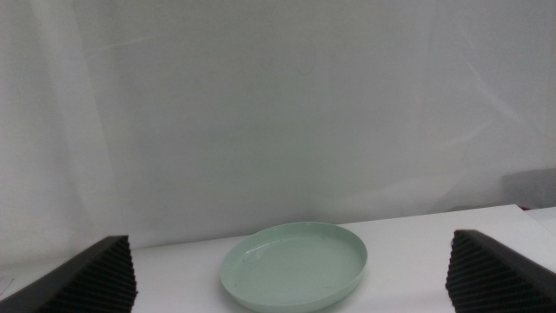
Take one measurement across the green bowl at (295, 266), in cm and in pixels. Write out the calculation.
Real size ≈ 18.0 cm
Opposite edges: (221, 267), (364, 267)
Size in the image = 364 - 221 = 143 px
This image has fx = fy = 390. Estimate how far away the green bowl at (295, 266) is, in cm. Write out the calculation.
Distance = focal length * real size / size in the image = 390 * 18.0 / 143 = 49.1 cm
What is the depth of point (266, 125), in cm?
58.1
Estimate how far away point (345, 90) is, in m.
0.57
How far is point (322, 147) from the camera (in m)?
0.60
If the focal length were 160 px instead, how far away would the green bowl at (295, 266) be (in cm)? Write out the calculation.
Distance = focal length * real size / size in the image = 160 * 18.0 / 143 = 20.1 cm
